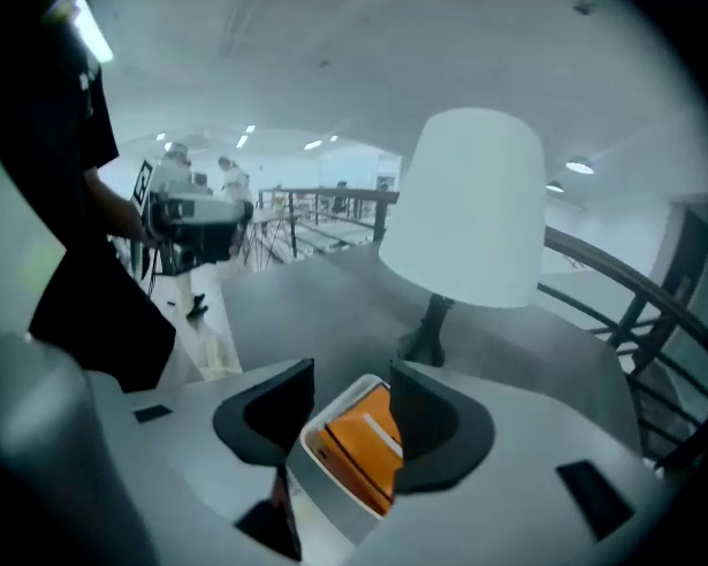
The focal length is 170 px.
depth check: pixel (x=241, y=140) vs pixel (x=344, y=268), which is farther Pixel (x=241, y=140), it's more distant.
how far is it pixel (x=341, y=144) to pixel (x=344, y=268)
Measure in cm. approx 688 centimetres
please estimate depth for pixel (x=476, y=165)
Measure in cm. It's 11 centimetres away.
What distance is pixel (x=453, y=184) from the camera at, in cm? About 13 centimetres from the camera.
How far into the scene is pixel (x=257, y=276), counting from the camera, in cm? That's 60 centimetres.
